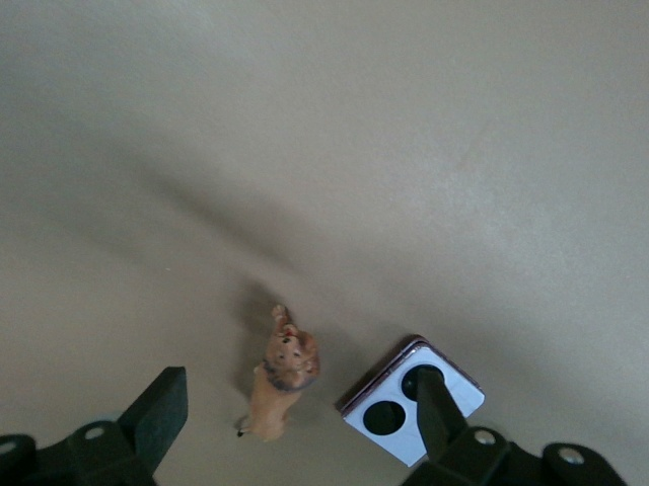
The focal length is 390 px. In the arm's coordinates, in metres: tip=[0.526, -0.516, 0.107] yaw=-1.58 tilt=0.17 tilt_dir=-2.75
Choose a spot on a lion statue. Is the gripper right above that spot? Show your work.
Lion statue: at (282, 380)
Spot straight below the gripper: (302, 336)
Gap right in the image ≈ -0.012 m
Gap up in the image ≈ -0.022 m
Image right, in the arm's axes = (cos(yaw), sin(yaw)) = (cos(-1.58), sin(-1.58)) = (-0.009, -1.000)
Image up, in the arm's axes = (-sin(yaw), cos(yaw)) = (1.000, -0.009)
Move = gap right × image right + gap up × image up = -0.012 × (-0.009, -1.000) + (-0.022) × (1.000, -0.009) = (-0.022, 0.012) m
New position = tip + move = (0.526, -0.516) + (-0.022, 0.012) = (0.504, -0.504) m
Distance to move = √((-0.022)² + 0.012²) = 0.025 m
Lined up (within 0.02 m)? 0.025 ≥ 0.02, so no
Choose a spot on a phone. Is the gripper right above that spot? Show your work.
Phone: at (390, 413)
Spot straight below the gripper: (302, 336)
Gap right in the image ≈ 0.060 m
Gap up in the image ≈ -0.082 m
Image right, in the arm's axes = (cos(yaw), sin(yaw)) = (cos(-1.58), sin(-1.58)) = (-0.009, -1.000)
Image up, in the arm's axes = (-sin(yaw), cos(yaw)) = (1.000, -0.009)
Move = gap right × image right + gap up × image up = 0.060 × (-0.009, -1.000) + (-0.082) × (1.000, -0.009) = (-0.083, -0.059) m
New position = tip + move = (0.526, -0.516) + (-0.083, -0.059) = (0.443, -0.575) m
Distance to move = √((-0.083)² + (-0.059)²) = 0.102 m
Lined up (within 0.02 m)? 0.102 ≥ 0.02, so no
